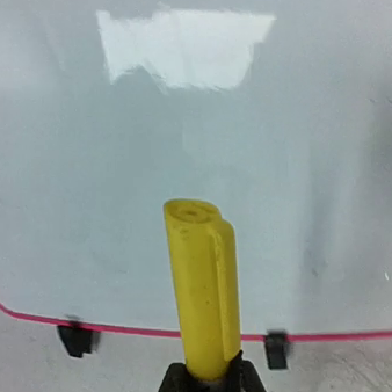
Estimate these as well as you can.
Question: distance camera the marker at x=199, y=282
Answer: Approx. 7.8 centimeters.

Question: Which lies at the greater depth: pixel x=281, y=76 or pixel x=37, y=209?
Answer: Pixel x=37, y=209.

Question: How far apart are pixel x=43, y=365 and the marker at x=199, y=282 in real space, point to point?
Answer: Approx. 31.2 centimeters.

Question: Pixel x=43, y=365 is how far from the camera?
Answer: Approx. 32.2 centimeters.

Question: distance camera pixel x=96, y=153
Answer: Approx. 21.7 centimeters.

